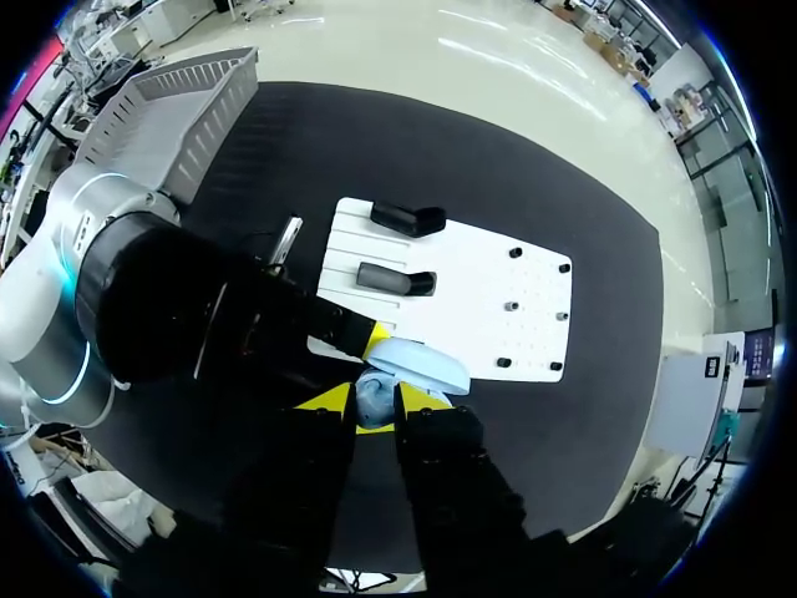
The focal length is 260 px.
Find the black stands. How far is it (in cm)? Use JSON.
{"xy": [396, 280], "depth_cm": 22.9}
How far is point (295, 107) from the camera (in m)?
0.28
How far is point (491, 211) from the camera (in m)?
0.28
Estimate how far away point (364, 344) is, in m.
0.12
